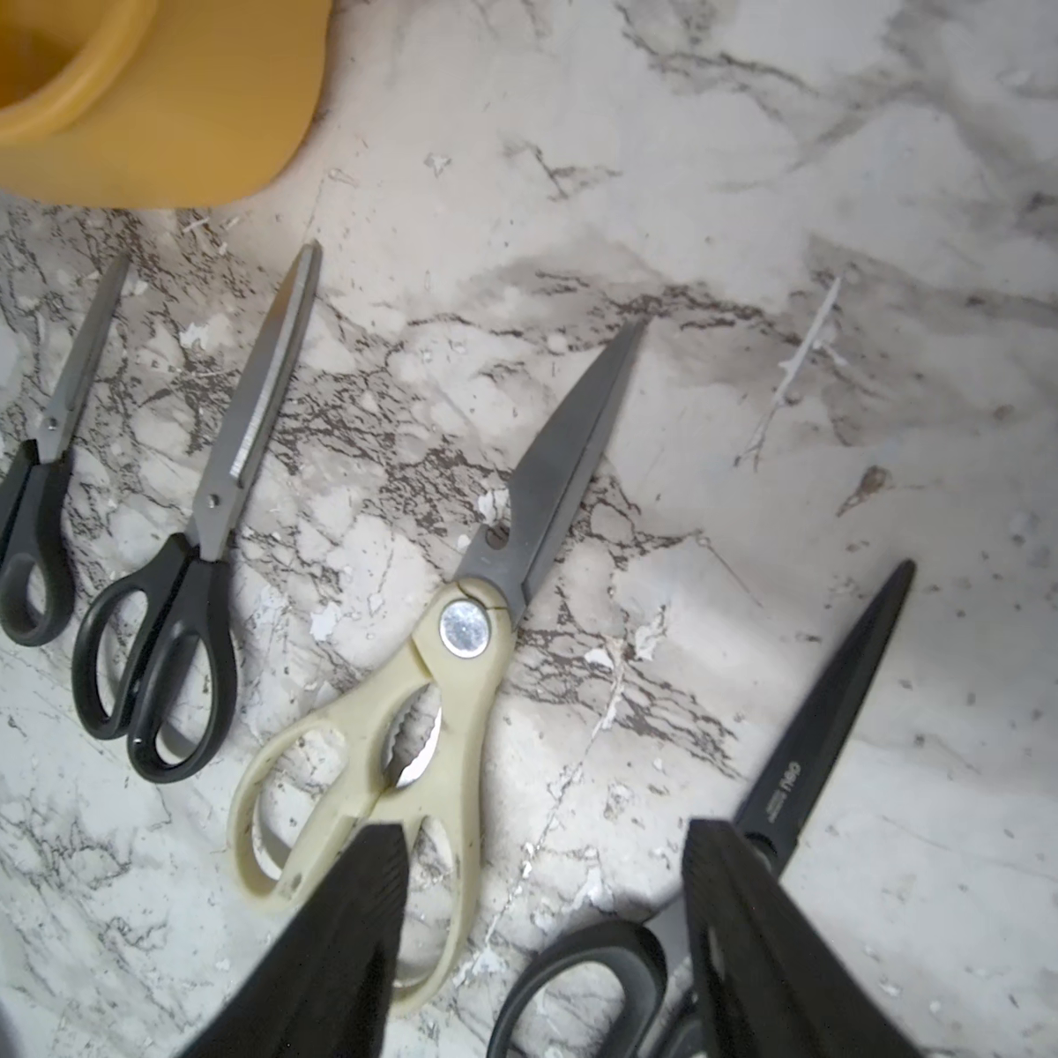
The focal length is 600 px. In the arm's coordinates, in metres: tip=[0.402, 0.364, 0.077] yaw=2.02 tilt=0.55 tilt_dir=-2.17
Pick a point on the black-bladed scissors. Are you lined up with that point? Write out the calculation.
Black-bladed scissors: pixel (638, 949)
Where the gripper would land: (598, 736)
Error right in the image ≈ 0.011 m
Error up in the image ≈ -0.046 m
Image right, in the arm's axes = (cos(yaw), sin(yaw)) = (cos(2.02), sin(2.02)) = (-0.434, 0.901)
Image up, in the arm's axes = (-sin(yaw), cos(yaw)) = (-0.901, -0.434)
Move = error right × image right + error up × image up = 0.011 × (-0.434, 0.901) + (-0.046) × (-0.901, -0.434) = (0.037, 0.030) m
Goal = tip + move = (0.402, 0.364) + (0.037, 0.030) = (0.439, 0.394) m
Length of the move = √(0.037² + 0.030²) = 0.048 m
Lined up (within 0.02 m)? 0.048 ≥ 0.02, so no
